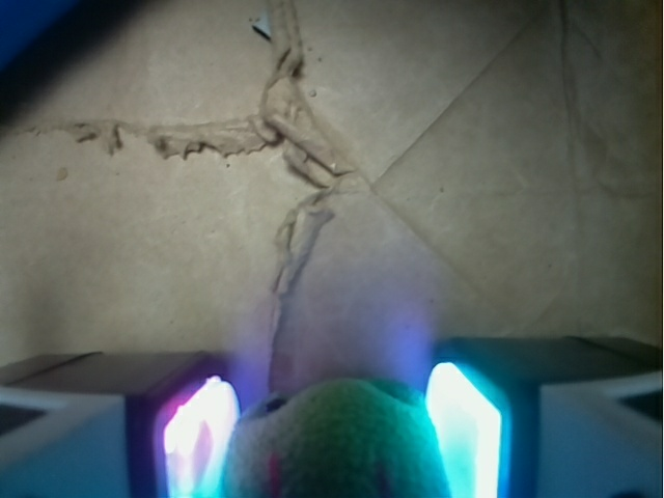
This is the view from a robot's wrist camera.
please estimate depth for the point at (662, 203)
2.6 inches
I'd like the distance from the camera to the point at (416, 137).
2.5 inches
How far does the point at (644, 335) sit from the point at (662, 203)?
1.2 inches
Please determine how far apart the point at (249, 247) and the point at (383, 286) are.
1.1 inches
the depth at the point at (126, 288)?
2.6 inches
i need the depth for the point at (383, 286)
2.6 inches
